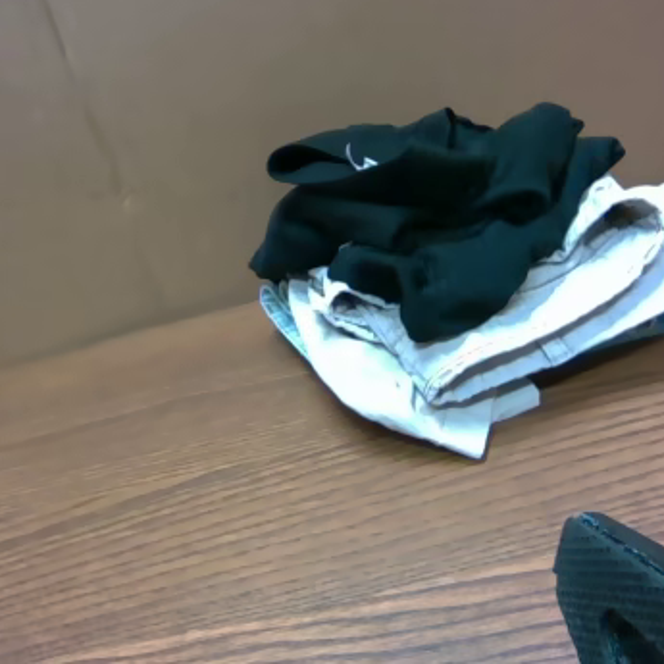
The left/right gap between the gripper fingers and the black T-shirt at column 426, row 183 measures 9.8 cm right.
Only counting the approach direction, the beige garment at column 559, row 301 is forward of the fingertip plane by 26.0 cm.
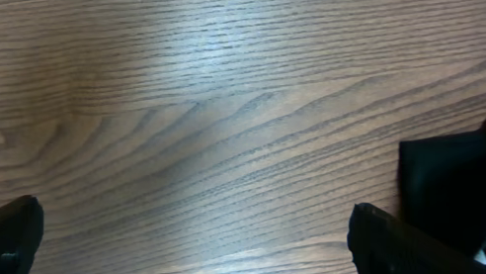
The left/right gap between the gripper fingers and the black T-shirt at column 447, row 181 measures 20.2 cm right.
Only counting the approach direction, the black T-shirt at column 447, row 181 is forward of the fingertip plane by 13.1 cm.
